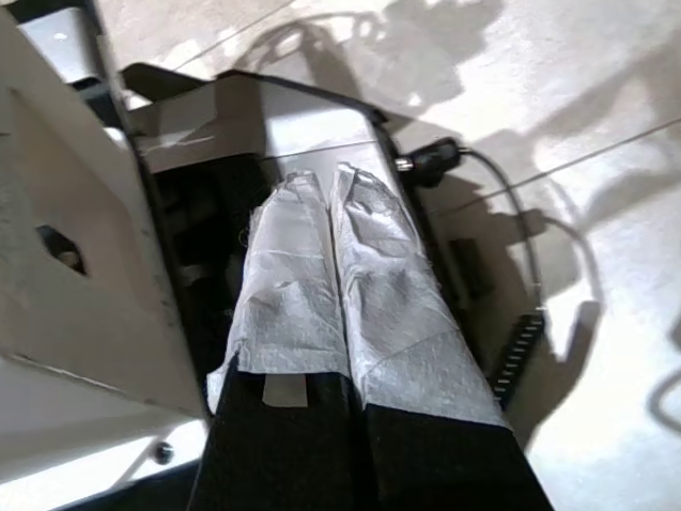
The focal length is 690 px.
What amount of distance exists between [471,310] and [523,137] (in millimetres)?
187

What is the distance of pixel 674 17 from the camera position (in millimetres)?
690

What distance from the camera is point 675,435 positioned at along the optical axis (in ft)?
2.14

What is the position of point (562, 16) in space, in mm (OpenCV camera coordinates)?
(229, -250, 729)

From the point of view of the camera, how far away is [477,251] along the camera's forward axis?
2.405ft

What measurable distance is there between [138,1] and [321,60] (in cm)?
32.7

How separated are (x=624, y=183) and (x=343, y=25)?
1.197 feet

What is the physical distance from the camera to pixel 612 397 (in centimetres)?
67.3

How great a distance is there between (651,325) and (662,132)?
0.18 meters

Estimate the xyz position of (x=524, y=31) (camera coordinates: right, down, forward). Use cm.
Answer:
(19.3, -23.9, 74.1)

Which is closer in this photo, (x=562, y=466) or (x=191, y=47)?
(x=562, y=466)

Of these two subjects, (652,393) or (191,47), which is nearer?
(652,393)

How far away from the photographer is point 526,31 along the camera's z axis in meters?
0.74

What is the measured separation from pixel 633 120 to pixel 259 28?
454 mm

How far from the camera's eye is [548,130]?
2.364 ft

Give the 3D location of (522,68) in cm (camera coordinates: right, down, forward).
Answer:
(18.9, -19.8, 73.8)

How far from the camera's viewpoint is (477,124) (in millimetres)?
748

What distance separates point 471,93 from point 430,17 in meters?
0.11

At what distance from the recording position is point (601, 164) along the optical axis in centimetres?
70.0

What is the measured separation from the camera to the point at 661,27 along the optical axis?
69.3 cm
